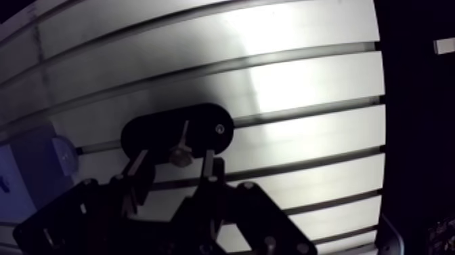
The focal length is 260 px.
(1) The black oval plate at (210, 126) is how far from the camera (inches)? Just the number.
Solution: 8.5
